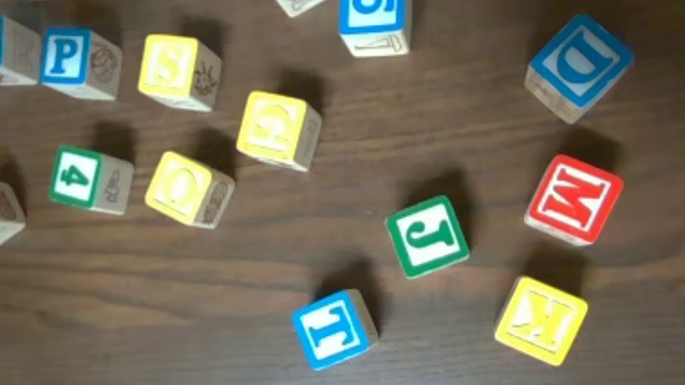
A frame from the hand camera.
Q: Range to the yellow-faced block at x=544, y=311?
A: 9.8 inches
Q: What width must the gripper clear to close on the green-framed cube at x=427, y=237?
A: 1.2 inches
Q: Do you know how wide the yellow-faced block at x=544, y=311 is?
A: 1.2 inches
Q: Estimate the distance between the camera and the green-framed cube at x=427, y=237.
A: 10.4 inches
